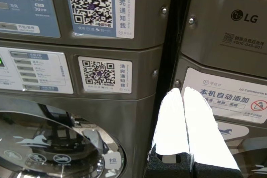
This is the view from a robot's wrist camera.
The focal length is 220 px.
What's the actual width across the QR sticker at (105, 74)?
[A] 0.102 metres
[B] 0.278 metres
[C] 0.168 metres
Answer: A
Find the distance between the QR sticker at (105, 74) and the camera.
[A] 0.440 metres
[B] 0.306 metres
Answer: A
